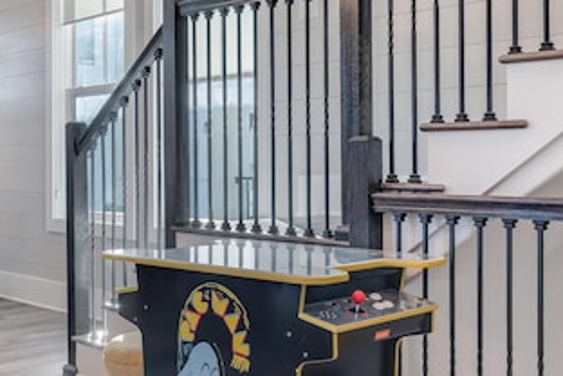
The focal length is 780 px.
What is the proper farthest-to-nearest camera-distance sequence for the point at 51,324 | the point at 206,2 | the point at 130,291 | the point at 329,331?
the point at 51,324 → the point at 206,2 → the point at 130,291 → the point at 329,331

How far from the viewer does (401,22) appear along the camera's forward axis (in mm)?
3726

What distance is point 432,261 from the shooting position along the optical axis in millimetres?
2320

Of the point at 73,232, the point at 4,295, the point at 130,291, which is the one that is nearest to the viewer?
the point at 130,291

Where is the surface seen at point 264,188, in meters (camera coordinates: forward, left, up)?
(4.26, 0.10, 0.00)

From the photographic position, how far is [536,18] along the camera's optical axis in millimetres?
3260

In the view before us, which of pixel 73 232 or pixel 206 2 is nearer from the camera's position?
pixel 206 2

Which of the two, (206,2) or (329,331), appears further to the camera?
(206,2)

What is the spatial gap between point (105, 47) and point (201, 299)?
11.7ft

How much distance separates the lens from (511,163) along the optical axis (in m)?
2.33

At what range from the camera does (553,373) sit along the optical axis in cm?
321

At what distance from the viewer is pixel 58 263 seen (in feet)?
19.1

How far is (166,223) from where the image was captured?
3.45 m

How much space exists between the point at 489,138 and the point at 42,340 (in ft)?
11.3

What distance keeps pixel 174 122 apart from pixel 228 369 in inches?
55.4

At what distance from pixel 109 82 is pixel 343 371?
3727 millimetres

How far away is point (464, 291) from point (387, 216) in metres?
0.73

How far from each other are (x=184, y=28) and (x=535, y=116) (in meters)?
1.72

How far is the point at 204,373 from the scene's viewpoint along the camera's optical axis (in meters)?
2.42

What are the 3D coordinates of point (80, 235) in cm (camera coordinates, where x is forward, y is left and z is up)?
(411, 107, -25)

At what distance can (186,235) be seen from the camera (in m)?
3.38

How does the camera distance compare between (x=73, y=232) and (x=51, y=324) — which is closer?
(x=73, y=232)

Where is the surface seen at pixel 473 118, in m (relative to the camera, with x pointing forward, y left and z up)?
(3.49, -0.84, 0.31)
